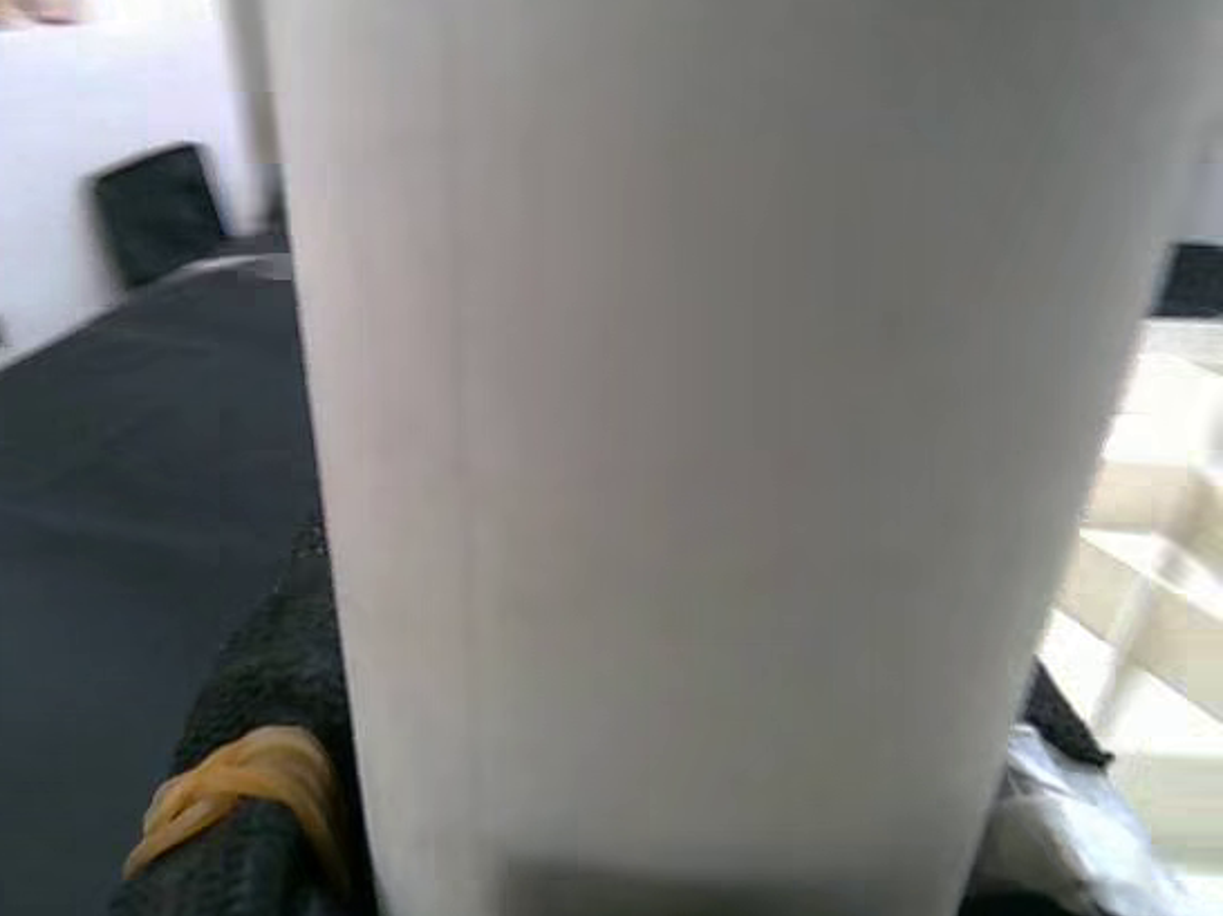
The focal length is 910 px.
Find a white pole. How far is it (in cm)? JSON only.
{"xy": [733, 211], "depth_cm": 4.5}
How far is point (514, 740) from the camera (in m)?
0.06
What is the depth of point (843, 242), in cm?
4.5
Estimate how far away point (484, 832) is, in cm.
6.3
